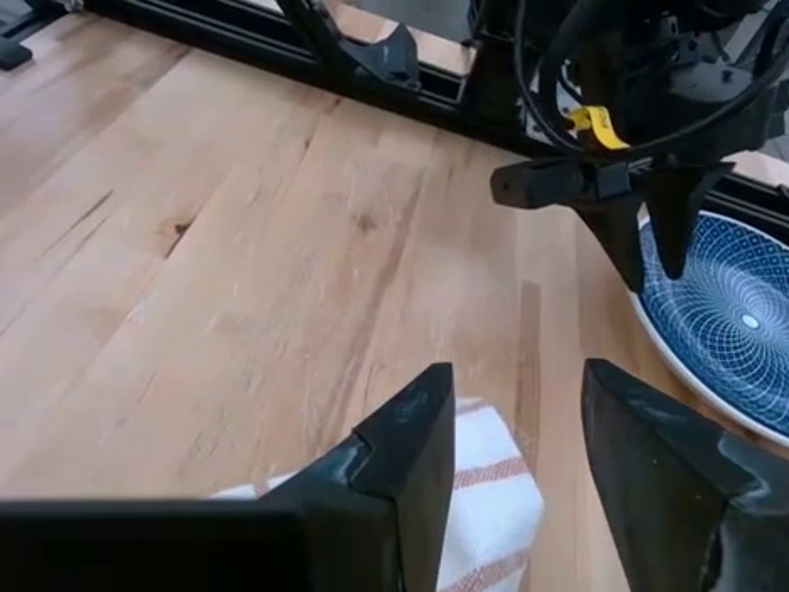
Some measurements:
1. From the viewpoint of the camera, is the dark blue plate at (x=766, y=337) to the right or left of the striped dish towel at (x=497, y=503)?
Right
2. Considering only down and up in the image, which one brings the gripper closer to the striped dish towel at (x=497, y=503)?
Down
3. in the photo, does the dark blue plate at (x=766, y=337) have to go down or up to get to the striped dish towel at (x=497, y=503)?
Down
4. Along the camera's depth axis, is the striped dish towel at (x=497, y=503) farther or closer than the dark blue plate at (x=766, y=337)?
Closer
